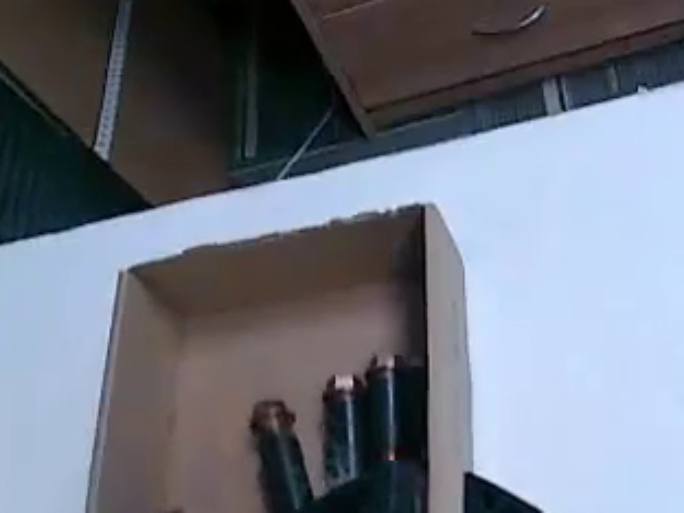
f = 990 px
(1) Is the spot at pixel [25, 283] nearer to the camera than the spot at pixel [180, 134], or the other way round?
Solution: The spot at pixel [25, 283]
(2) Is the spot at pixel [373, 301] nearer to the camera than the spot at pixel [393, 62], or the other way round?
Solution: The spot at pixel [373, 301]
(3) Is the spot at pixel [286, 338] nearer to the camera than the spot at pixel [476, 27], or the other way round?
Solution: The spot at pixel [286, 338]
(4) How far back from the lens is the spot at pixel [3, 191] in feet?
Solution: 4.0 feet
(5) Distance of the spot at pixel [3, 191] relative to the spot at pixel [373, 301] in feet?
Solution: 2.8 feet
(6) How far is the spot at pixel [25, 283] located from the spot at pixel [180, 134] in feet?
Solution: 3.3 feet
